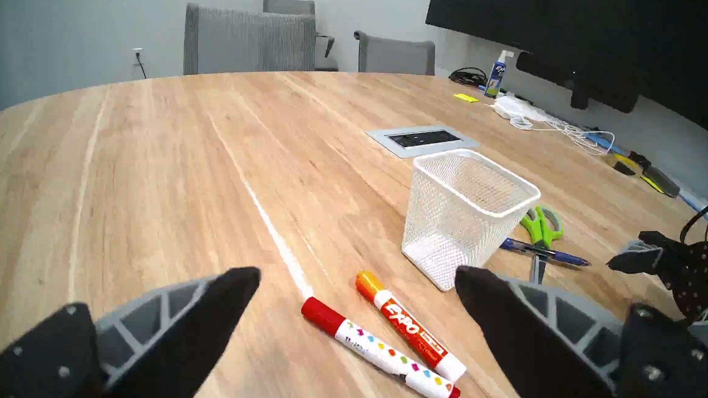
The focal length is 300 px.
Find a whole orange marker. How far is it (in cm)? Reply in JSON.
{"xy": [434, 353], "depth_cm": 22.0}
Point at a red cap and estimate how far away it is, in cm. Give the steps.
Location: (317, 311)
Endpoints: (303, 303), (339, 327)
Size in pixels = sqrt((339 - 303)^2 + (327 - 303)^2) = 43 px
Actual size ≈ 3.5 cm
Distance from the camera = focal length * actual size / size in pixels = 300 * 3.5 / 43 = 24.4 cm
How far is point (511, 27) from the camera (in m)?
1.115
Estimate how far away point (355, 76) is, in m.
1.046
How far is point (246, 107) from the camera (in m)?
0.620
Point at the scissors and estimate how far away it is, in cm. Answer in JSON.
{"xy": [543, 226], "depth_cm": 40.6}
